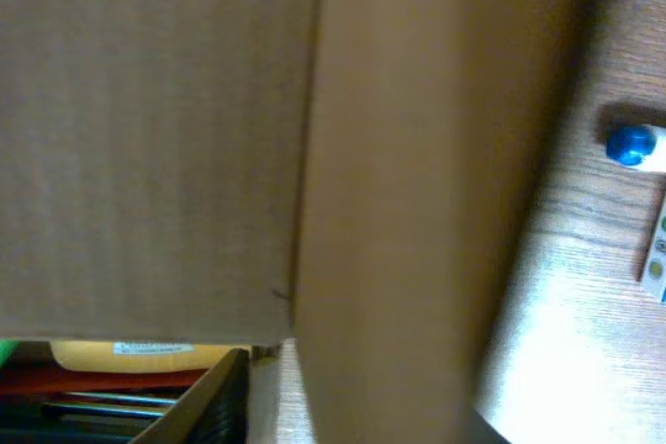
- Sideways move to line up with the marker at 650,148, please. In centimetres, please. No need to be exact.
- 12 cm to the right, more or less.
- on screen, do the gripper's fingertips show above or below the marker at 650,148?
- The gripper's fingertips appear below the marker at 650,148 in the picture.
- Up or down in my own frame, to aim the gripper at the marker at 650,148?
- Move up.
